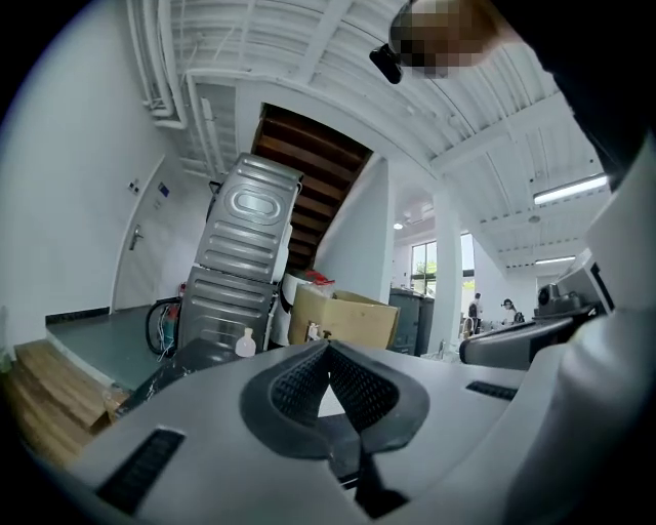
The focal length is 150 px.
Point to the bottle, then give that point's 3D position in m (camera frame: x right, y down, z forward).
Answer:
[246, 345], at (-0.317, 0.315, 0.516)

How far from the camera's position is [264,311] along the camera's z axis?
0.860m

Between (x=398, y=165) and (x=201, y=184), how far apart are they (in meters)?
3.358

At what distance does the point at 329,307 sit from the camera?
736 mm

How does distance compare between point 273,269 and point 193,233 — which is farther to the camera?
point 193,233

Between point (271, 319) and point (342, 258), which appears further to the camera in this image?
point (342, 258)

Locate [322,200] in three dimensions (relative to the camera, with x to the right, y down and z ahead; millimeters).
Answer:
(-86, -860, 2020)

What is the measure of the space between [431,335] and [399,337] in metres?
0.456

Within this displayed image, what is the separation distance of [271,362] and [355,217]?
6.285 ft

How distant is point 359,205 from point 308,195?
2.275ft

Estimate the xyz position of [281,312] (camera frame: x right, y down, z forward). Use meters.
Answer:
(-0.500, 0.516, 1.558)

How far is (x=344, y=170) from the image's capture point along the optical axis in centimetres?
174.7

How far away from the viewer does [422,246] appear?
3.963 meters

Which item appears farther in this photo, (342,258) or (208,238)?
(342,258)

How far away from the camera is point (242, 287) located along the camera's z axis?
2.688 feet

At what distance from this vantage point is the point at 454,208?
157.8 cm

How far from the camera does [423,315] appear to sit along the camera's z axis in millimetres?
1589

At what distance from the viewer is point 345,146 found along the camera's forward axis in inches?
59.86
